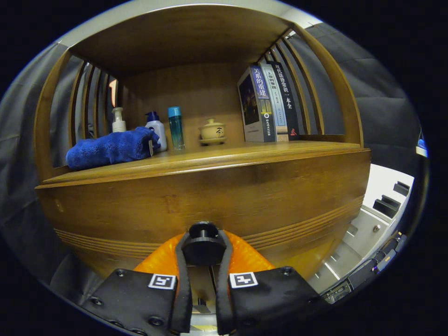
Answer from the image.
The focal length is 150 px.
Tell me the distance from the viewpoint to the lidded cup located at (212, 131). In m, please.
0.419 metres, roughly.
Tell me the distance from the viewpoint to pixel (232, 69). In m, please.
0.462 metres, roughly.
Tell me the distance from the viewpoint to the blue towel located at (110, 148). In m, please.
0.200 metres, roughly.
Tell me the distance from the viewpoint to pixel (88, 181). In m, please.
0.115 metres, roughly.
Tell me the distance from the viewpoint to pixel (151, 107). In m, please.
0.455 metres, roughly.
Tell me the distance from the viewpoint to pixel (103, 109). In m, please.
0.322 metres, roughly.
